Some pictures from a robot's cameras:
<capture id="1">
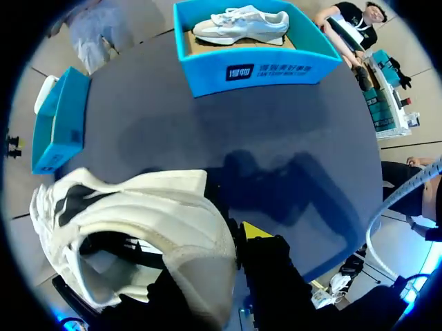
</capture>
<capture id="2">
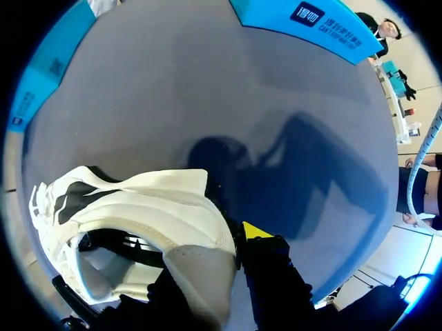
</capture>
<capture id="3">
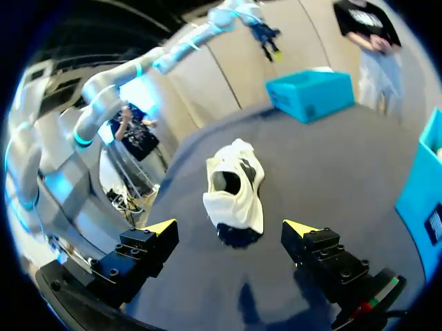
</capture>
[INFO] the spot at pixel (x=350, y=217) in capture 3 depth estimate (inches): 7
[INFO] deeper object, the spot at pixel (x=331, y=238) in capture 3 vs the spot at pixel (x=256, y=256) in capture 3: spot at pixel (x=256, y=256) in capture 3
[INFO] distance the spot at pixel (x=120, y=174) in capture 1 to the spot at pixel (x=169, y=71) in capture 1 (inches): 12
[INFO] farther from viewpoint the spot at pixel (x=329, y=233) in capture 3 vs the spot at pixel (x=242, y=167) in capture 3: spot at pixel (x=242, y=167) in capture 3
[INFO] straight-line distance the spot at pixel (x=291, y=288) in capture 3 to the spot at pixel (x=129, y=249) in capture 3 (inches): 8
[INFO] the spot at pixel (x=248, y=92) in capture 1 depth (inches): 13
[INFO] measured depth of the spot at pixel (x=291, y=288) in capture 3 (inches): 6
